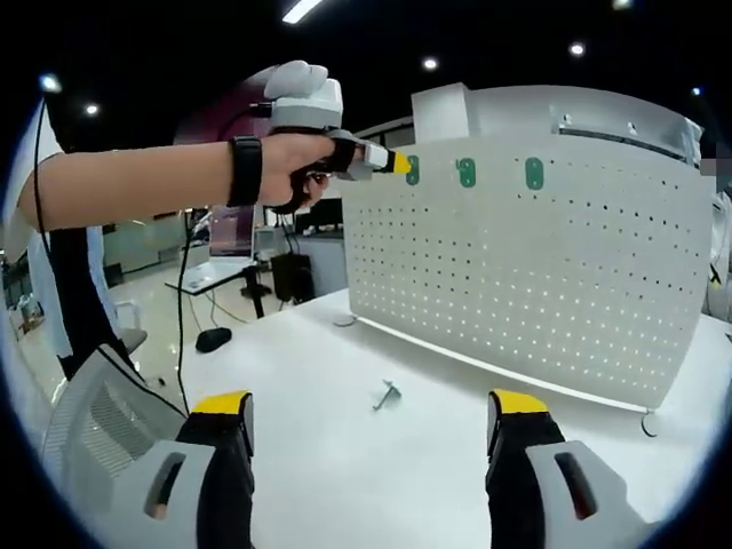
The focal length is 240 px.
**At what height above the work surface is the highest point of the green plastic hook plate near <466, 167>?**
33.3 centimeters

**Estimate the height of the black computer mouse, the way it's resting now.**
2.9 centimeters

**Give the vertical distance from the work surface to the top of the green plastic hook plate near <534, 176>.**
33.2 centimeters

